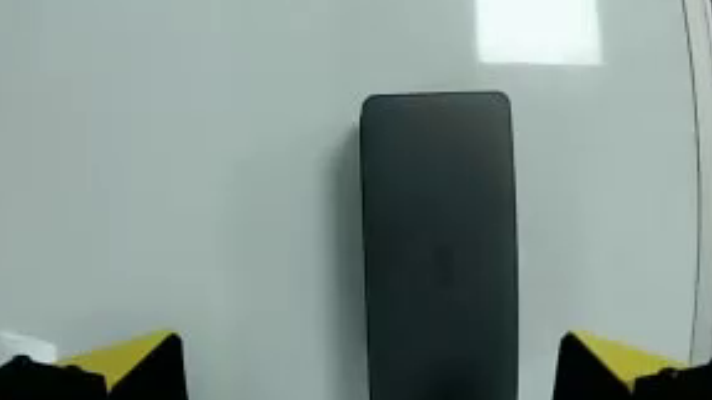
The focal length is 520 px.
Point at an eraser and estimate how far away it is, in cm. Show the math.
Pixel: (440, 264)
Edges: (362, 266), (516, 261)
Size in pixels = sqrt((516 - 362)^2 + (266 - 261)^2) = 154 px
Physical size: about 4.7 cm
Distance from the camera = focal length * physical size / size in pixels = 520 * 4.7 / 154 = 15.9 cm
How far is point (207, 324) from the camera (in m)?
0.191
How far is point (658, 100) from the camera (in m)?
0.196
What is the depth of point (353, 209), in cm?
19.3
